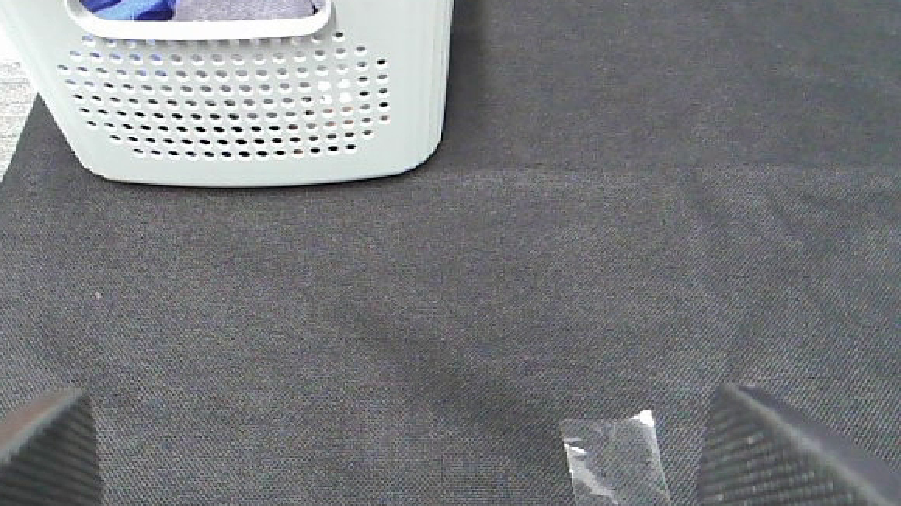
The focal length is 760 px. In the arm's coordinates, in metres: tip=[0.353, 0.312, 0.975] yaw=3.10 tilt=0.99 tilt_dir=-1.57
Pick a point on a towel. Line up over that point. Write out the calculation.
Towel: pixel (235, 6)
Spot straight below the gripper: below the picture
Offset right in the picture: about -0.086 m
Offset up in the picture: about 0.271 m
Picture right, in the arm's axes = (cos(yaw), sin(yaw)) = (cos(3.10), sin(3.10)) = (-0.999, 0.042)
Picture up, in the arm's axes = (-sin(yaw), cos(yaw)) = (-0.042, -0.999)
Move = offset right * picture right + offset up * picture up = -0.086 * (-0.999, 0.042) + 0.271 * (-0.042, -0.999) = (0.075, -0.274) m
Goal = tip + move = (0.353, 0.312) + (0.075, -0.274) = (0.428, 0.038) m
Length of the move = sqrt(0.075^2 + (-0.274)^2) = 0.284 m
Already lined up (within 0.02 m)? 0.284 >= 0.02, so no
